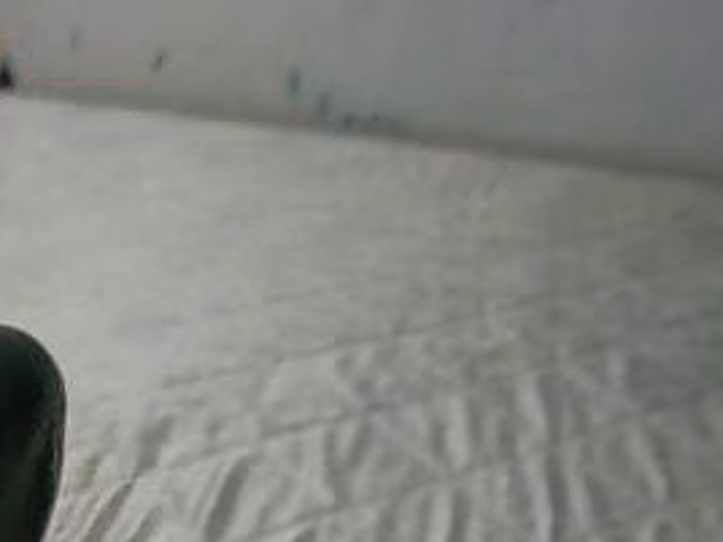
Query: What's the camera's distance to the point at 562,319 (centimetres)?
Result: 100.6 cm
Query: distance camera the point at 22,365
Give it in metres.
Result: 0.097 m
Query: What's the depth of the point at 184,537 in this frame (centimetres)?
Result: 68.1 cm
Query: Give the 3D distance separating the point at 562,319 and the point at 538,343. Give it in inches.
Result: 2.3 in
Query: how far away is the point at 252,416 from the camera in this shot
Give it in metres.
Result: 0.815 m
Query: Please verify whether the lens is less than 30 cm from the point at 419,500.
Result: no
